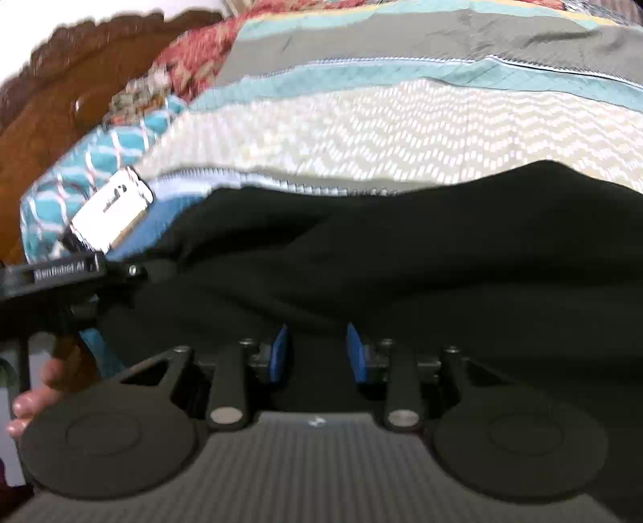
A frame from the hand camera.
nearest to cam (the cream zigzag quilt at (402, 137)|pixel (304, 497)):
pixel (304, 497)
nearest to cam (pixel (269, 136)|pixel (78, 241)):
pixel (78, 241)
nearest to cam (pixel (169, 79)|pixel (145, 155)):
pixel (145, 155)
